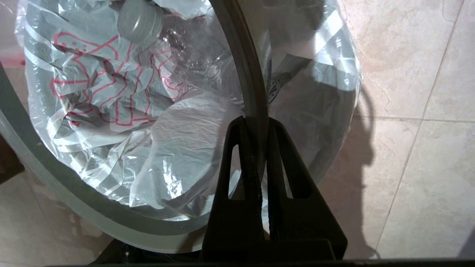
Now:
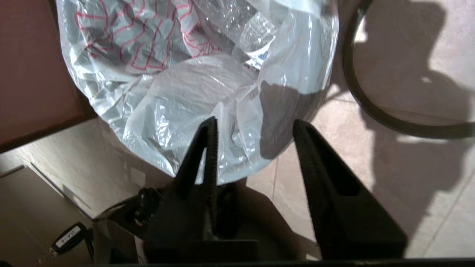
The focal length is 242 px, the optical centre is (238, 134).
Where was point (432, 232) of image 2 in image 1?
[386, 208]
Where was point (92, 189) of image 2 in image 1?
[23, 257]
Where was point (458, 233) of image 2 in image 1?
[403, 204]
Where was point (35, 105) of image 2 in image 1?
out of view
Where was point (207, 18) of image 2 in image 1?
[187, 62]
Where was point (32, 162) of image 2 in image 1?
out of view
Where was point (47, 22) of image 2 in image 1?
out of view
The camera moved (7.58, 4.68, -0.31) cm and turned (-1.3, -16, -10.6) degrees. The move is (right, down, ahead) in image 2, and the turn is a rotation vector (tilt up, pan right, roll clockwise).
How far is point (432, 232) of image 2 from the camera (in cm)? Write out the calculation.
In image 1: (386, 208)
Lens distortion: small
With the camera's turn undone = (386, 208) rotated by (1.3, 16, 10.6) degrees = (477, 259)
Disparity in x = 477 - 432 = 45 px
Pixels from centre = 477 - 238 = 239 px
Depth = (focal length · move right - pixels from centre · move ahead) / disparity = (242 · 7.58 - 239 · (-0.31)) / 45 = (1834.36 - (-74.09)) / 45 = 1908.45 / 45 = 42.4 cm
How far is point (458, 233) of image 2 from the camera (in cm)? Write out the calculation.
In image 1: (403, 204)
Lens distortion: small
With the camera's turn undone = (403, 204) rotated by (1.3, 16, 10.6) degrees = (504, 261)
Disparity in x = 504 - 458 = 46 px
Pixels from centre = 504 - 238 = 266 px
Depth = (focal length · move right - pixels from centre · move ahead) / disparity = (242 · 7.58 - 266 · (-0.31)) / 46 = (1834.36 - (-82.46)) / 46 = 1916.82 / 46 = 41.7 cm
